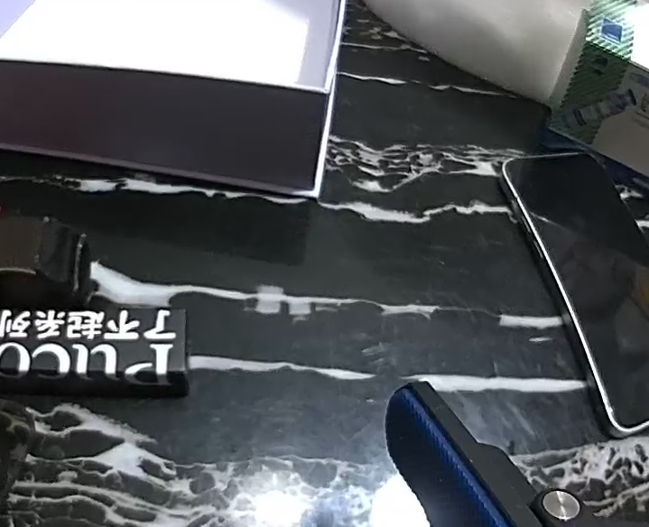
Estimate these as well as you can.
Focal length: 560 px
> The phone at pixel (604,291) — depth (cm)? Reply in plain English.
The depth of the phone at pixel (604,291) is 23.3 cm.
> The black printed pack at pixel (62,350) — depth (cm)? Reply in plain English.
The depth of the black printed pack at pixel (62,350) is 17.0 cm.
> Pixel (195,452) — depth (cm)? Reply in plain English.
The depth of pixel (195,452) is 17.8 cm.
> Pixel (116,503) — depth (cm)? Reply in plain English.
The depth of pixel (116,503) is 16.3 cm.
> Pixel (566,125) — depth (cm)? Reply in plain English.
The depth of pixel (566,125) is 27.8 cm.
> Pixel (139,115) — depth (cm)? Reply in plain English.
The depth of pixel (139,115) is 22.1 cm.
